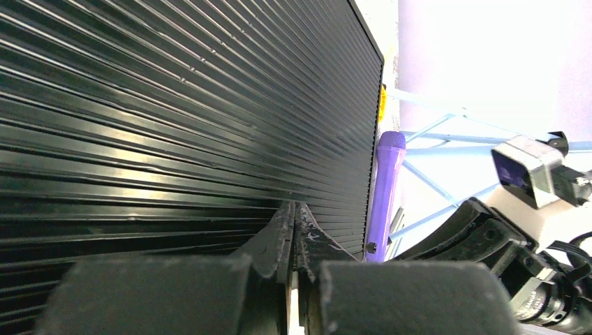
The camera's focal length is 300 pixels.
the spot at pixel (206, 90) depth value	10 centimetres.
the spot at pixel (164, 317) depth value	3 centimetres.
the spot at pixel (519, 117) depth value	59 centimetres.
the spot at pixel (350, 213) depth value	24 centimetres.
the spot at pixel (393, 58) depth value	58 centimetres.
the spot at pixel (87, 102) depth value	7 centimetres.
